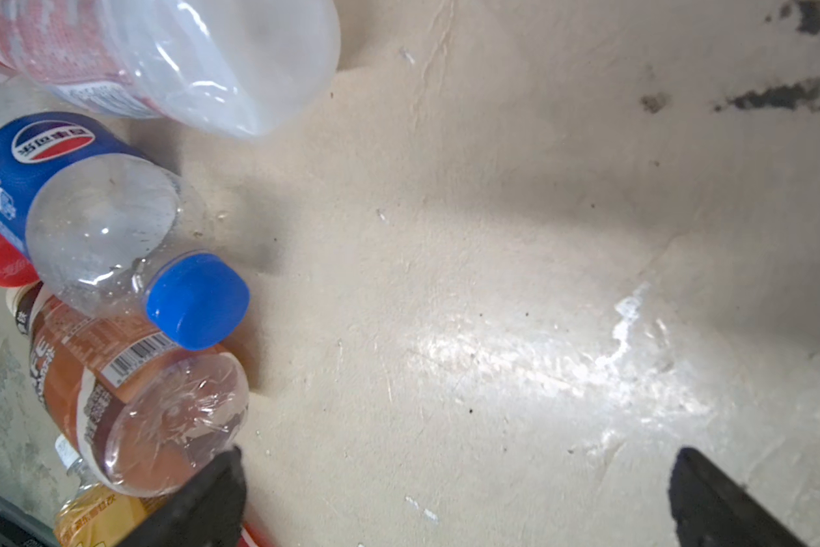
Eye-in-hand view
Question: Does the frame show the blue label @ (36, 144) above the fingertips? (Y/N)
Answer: Y

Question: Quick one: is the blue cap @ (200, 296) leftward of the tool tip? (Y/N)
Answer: Y

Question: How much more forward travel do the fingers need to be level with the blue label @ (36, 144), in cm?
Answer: 10.7 centimetres

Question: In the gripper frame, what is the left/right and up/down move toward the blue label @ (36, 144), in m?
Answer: 0.161 metres to the left, then 0.040 metres up

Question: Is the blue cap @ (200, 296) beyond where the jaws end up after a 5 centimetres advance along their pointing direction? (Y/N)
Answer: Y

